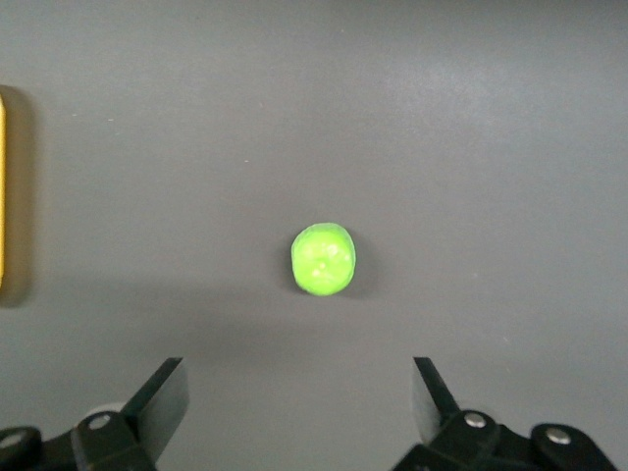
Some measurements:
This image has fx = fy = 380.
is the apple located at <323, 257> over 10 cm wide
No
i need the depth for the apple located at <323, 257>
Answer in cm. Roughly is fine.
38 cm
